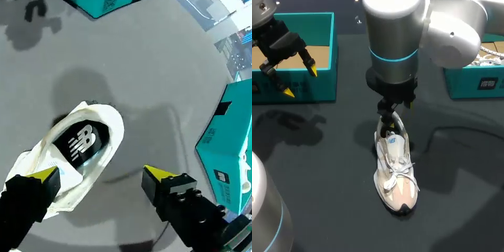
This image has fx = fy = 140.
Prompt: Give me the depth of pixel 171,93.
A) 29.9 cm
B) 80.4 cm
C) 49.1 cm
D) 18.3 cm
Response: A)

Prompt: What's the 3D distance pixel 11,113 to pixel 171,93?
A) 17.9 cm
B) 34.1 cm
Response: B)

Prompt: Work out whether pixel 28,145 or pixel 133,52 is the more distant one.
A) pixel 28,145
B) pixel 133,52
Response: B)

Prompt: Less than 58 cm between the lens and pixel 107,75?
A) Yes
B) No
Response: A)

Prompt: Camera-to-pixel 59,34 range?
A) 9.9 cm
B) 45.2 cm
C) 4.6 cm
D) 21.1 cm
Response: D)

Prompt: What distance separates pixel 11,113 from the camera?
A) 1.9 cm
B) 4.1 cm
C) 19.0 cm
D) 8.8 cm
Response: C)

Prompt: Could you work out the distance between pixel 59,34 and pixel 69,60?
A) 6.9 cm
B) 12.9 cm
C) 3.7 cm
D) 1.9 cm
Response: A)

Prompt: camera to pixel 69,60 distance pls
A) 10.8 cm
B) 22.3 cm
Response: B)

